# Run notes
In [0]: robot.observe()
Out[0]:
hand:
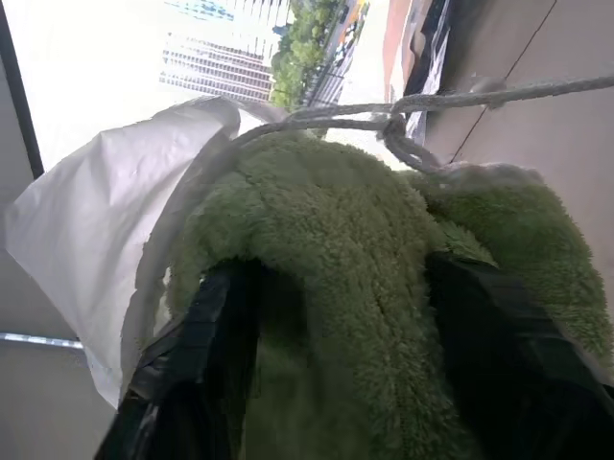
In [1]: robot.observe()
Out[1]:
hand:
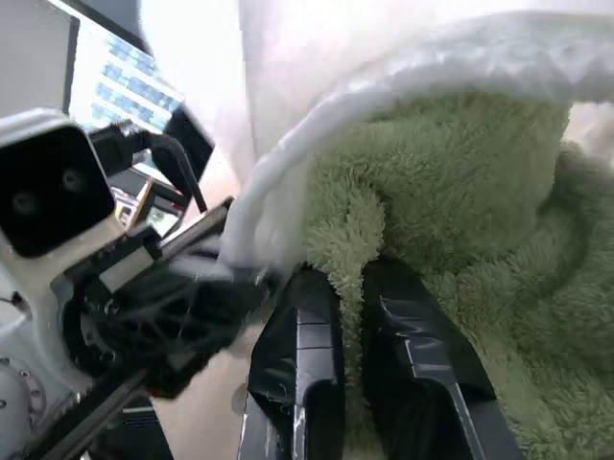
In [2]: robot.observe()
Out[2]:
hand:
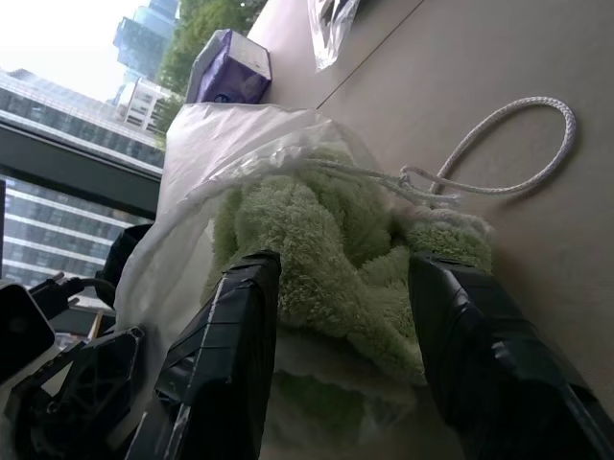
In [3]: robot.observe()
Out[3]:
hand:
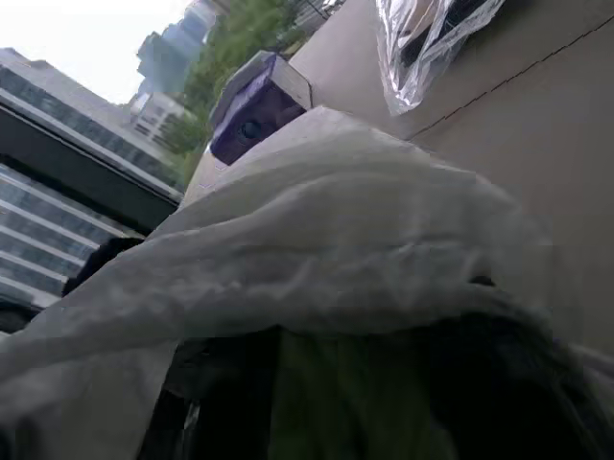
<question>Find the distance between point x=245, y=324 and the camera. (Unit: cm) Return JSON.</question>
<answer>{"value_cm": 6.2}</answer>
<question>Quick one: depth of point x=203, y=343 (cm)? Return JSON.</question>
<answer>{"value_cm": 6.5}</answer>
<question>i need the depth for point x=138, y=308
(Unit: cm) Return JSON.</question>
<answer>{"value_cm": 6.3}</answer>
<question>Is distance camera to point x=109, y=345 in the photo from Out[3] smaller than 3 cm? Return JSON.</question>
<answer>{"value": false}</answer>
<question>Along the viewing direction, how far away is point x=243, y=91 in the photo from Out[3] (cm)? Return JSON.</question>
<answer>{"value_cm": 41.8}</answer>
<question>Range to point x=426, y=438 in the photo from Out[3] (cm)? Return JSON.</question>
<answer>{"value_cm": 6.8}</answer>
